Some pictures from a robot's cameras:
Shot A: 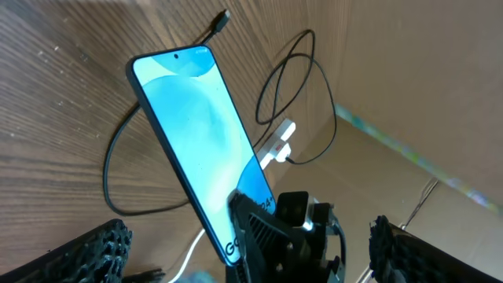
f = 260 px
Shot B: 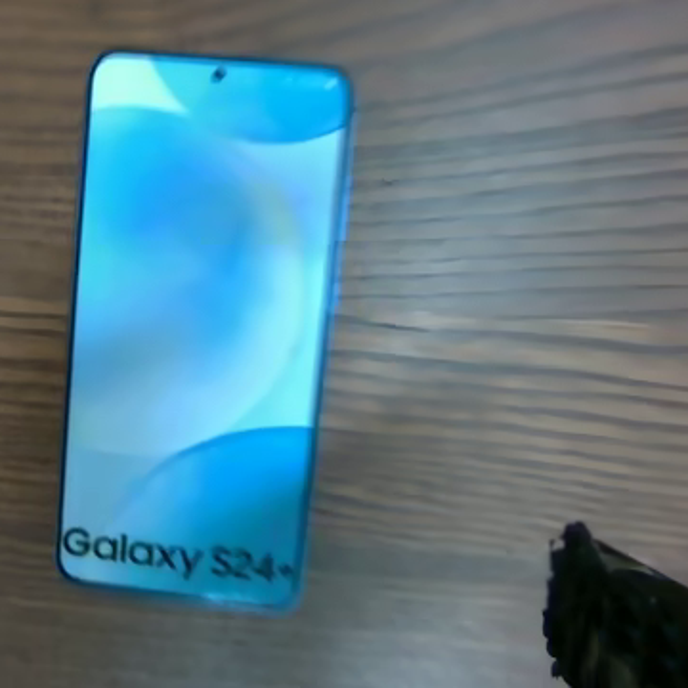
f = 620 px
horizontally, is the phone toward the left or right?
left
